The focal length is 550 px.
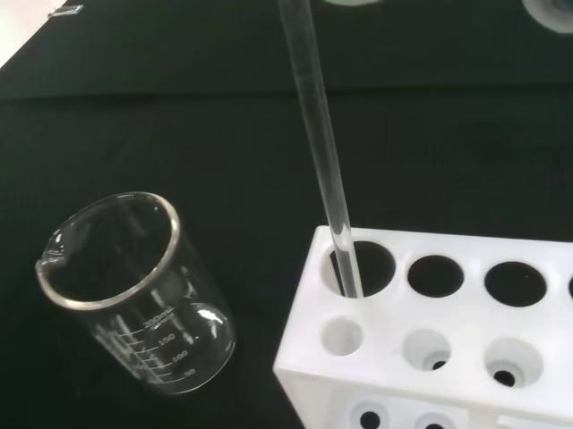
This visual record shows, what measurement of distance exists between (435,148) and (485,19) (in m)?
0.169

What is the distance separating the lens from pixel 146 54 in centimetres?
58.0

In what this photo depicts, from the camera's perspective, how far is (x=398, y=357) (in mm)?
194

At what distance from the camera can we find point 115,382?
31.9 centimetres

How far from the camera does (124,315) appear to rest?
0.242 metres

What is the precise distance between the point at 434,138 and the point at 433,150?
0.012 meters

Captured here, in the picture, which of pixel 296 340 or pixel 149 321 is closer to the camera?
pixel 296 340

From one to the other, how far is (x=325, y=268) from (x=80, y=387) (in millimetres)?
183

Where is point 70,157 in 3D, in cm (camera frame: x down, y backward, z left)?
(-5.1, -48.4, 19.2)

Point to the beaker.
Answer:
(135, 295)

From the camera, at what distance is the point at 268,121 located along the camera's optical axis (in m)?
0.453

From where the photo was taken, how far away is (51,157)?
0.491m

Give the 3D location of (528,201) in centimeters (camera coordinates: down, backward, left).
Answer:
(-0.8, -33.8, -14.7)

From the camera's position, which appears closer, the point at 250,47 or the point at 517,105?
the point at 517,105

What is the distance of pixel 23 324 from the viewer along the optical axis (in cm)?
36.5

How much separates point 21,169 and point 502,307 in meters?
0.433

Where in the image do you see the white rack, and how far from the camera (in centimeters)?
(431, 340), 20.0 centimeters

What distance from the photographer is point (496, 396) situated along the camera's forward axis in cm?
17.8

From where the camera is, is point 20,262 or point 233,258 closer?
point 233,258
